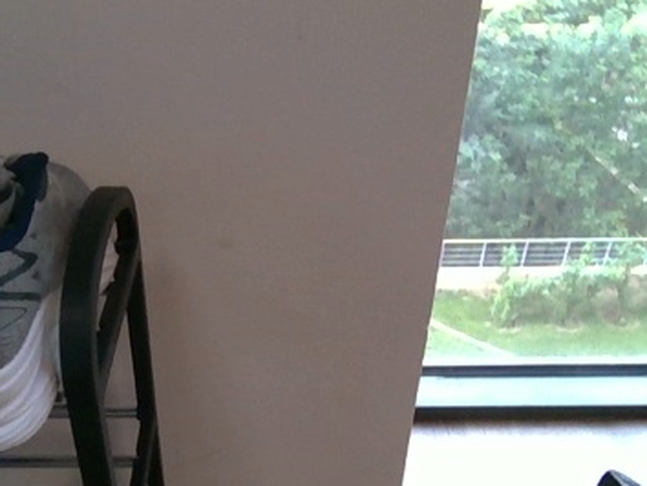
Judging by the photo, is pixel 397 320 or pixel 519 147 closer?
pixel 397 320

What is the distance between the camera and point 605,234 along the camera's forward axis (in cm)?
106.1

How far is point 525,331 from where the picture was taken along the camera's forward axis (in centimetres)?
112.1

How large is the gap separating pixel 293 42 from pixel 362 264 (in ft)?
0.58

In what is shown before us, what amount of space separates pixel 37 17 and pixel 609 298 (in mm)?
909

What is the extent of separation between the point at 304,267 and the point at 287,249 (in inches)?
0.84

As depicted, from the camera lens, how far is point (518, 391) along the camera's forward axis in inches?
45.15

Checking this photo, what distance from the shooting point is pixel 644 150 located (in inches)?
39.44

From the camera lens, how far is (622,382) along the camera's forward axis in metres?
1.19

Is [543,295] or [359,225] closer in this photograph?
[359,225]

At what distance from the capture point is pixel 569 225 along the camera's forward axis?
1.04m

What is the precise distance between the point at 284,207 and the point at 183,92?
0.364 ft

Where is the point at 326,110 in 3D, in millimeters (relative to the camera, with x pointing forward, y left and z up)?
(520, 0, 90)

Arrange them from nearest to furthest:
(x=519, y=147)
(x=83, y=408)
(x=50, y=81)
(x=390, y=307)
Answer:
1. (x=83, y=408)
2. (x=50, y=81)
3. (x=390, y=307)
4. (x=519, y=147)

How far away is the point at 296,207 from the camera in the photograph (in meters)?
0.55

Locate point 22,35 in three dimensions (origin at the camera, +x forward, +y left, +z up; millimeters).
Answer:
(468, 195, 135)

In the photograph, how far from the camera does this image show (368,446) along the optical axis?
0.68 m
